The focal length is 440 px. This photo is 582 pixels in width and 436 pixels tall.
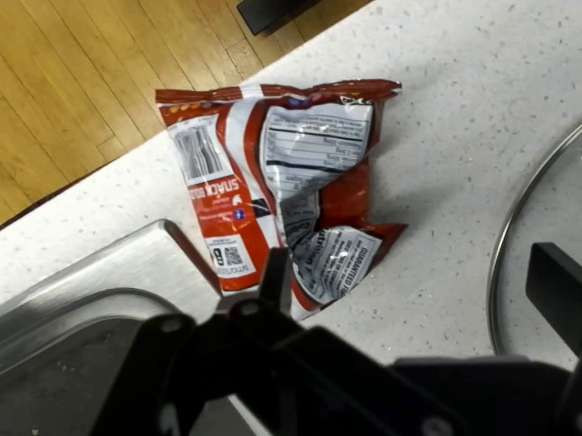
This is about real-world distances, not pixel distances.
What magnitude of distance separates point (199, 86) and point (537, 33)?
3.149 ft

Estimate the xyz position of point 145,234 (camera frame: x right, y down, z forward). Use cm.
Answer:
(-8.9, 1.0, 28.1)

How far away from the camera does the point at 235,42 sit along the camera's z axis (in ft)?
3.482

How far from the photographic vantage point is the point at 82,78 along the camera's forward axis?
1111mm

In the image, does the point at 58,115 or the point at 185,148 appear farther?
the point at 58,115

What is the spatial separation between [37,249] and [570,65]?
0.339m

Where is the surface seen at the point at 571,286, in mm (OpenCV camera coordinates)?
(83, 20, 124)

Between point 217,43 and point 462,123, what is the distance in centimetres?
93.0

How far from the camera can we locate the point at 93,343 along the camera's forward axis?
0.307m

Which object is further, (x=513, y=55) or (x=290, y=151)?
(x=513, y=55)

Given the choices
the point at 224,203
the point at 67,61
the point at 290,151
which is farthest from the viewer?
the point at 67,61

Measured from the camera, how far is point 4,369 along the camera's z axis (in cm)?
31.3

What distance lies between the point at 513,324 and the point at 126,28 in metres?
1.080

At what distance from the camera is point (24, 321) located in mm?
303

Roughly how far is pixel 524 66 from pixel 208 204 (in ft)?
0.632

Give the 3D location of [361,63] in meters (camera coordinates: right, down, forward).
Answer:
(0.039, -0.087, 0.246)

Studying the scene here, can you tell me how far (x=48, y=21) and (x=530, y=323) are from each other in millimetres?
1197

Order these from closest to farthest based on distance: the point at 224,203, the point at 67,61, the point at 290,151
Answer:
1. the point at 290,151
2. the point at 224,203
3. the point at 67,61

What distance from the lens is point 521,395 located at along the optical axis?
3.18 inches

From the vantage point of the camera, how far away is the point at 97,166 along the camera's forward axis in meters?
1.174

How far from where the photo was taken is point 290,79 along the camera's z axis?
0.251m

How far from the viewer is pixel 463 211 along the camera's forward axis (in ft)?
0.876
